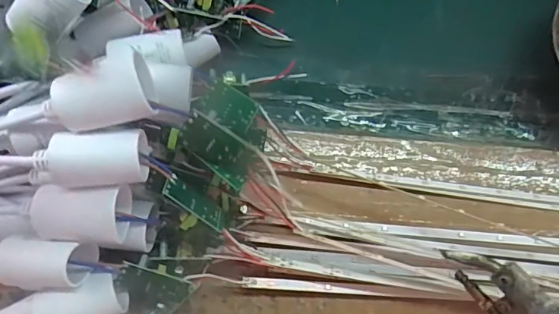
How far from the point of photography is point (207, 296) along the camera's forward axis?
0.289 metres

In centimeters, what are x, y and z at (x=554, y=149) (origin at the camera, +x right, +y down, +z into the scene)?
(19.2, -0.5, 32.3)

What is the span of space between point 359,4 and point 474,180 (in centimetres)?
15.9

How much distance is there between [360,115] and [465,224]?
4.01 inches

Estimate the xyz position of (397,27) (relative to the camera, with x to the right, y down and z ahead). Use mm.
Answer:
(91, -100, 357)

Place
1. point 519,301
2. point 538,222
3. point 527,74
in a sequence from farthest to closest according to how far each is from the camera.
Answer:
point 527,74 → point 538,222 → point 519,301

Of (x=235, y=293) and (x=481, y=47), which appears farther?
(x=481, y=47)

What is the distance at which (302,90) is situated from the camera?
336 millimetres

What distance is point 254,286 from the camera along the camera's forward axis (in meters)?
0.280

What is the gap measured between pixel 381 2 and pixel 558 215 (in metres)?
0.200

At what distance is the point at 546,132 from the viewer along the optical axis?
33.0 centimetres

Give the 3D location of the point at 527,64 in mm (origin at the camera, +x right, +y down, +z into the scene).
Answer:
(187, -70, 350)

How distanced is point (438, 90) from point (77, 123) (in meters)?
0.245

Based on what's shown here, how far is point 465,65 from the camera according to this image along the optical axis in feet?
1.140

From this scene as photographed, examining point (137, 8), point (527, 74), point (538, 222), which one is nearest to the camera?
point (137, 8)

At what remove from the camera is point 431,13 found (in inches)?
14.20

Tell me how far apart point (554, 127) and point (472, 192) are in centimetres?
8.4

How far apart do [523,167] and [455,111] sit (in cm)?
5.9

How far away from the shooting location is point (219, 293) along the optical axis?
290mm

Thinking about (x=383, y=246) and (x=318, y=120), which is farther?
(x=318, y=120)

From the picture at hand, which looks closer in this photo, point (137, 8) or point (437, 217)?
point (137, 8)

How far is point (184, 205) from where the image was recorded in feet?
0.803

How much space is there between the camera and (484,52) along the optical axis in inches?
13.81
